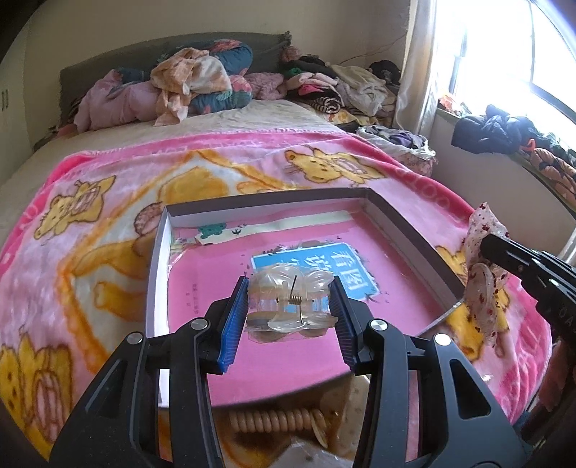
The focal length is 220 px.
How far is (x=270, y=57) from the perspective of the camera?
1.462 meters

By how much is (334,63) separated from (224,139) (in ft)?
6.538

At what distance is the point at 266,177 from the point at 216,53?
3.561ft

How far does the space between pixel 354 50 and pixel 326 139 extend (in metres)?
1.990

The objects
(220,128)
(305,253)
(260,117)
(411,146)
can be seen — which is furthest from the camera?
(411,146)

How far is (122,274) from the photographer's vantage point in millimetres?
201

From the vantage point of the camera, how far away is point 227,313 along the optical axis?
8.6cm

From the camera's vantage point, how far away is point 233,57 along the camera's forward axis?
3.092ft

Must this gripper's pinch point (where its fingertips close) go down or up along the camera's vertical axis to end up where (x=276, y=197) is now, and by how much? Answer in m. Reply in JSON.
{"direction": "up", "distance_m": 0.078}

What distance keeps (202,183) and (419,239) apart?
355 millimetres

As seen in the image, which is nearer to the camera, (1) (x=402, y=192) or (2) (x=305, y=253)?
(2) (x=305, y=253)

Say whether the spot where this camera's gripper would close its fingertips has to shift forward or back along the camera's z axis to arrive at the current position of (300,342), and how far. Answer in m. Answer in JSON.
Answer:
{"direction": "forward", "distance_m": 0.044}

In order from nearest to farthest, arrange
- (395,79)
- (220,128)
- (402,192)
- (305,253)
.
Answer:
(305,253), (402,192), (220,128), (395,79)

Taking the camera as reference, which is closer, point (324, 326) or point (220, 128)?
point (324, 326)

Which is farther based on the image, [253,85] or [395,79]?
[395,79]

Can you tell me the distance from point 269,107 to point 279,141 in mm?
684

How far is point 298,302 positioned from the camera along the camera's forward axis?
97 millimetres

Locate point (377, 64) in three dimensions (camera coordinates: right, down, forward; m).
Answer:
(0.832, -1.519, 1.500)

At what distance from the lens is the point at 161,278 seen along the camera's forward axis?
0.188 meters

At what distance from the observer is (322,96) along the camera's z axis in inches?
53.01

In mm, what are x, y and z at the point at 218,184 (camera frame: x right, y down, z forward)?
(-120, -78, 370)

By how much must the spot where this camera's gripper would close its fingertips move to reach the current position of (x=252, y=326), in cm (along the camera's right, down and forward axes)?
(-1.7, 1.3, -3.1)

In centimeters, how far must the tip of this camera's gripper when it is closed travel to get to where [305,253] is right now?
12.6

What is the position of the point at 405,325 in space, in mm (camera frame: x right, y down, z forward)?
(123, 100, 190)

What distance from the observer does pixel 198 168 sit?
1.352ft

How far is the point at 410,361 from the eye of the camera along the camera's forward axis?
0.201ft

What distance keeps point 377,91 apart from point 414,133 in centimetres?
43.7
